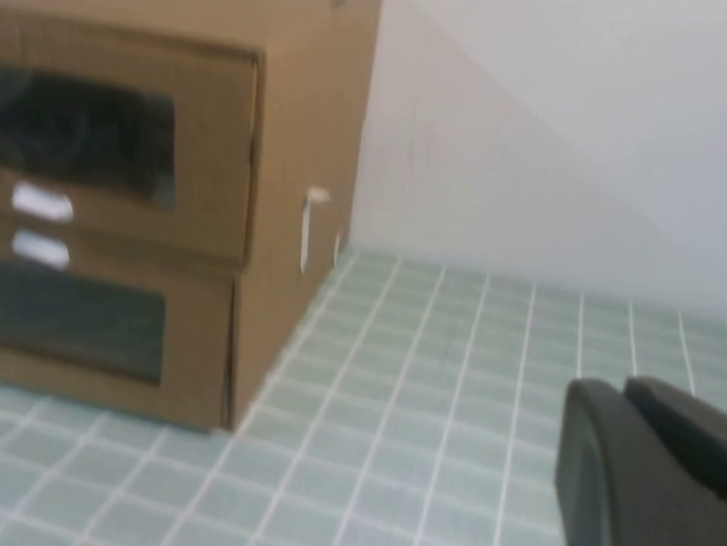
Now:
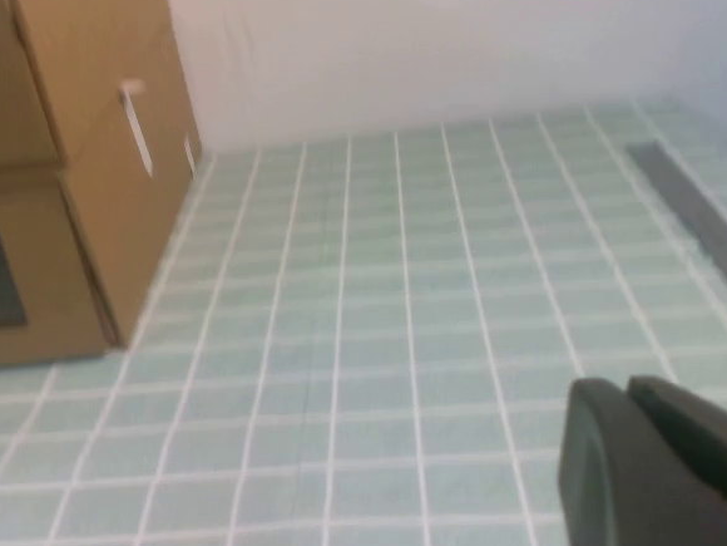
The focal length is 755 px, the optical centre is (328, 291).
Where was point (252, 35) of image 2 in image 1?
[430, 159]
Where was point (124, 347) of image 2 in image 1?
[232, 431]
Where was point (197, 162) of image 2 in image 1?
[340, 253]
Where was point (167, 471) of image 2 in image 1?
out of view
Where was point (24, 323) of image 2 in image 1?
[157, 383]
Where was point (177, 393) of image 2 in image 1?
[266, 499]
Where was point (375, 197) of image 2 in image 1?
[498, 351]
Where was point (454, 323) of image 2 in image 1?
[546, 523]
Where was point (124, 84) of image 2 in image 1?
[311, 191]
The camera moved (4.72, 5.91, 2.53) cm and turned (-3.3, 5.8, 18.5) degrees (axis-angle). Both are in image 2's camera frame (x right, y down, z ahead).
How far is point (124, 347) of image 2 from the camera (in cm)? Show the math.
Match in image 1: (232, 431)
Lens distortion: small
Corrected for the turn = (232, 431) rotated by (3.3, -5.8, -18.5) degrees = (199, 424)
Disparity in y = 424 - 347 = 77 px
Pixels from centre = 424 - 291 = 133 px
Depth = (focal length × move down - pixels from centre × move ahead) / disparity = (755 × 5.91 - 133 × 2.53) / 77 = (4462.05 - 336.49) / 77 = 4125.56 / 77 = 53.6 cm
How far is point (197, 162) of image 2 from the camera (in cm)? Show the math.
Match in image 1: (340, 253)
Lens distortion: small
Corrected for the turn = (340, 253) rotated by (3.3, -5.8, -18.5) degrees = (245, 220)
Disparity in y = 220 - 162 = 58 px
Pixels from centre = 220 - 291 = -71 px
Depth = (focal length × move down - pixels from centre × move ahead) / disparity = (755 × 5.91 - (-71) × 2.53) / 58 = (4462.05 - (-179.63)) / 58 = 4641.68 / 58 = 80.0 cm
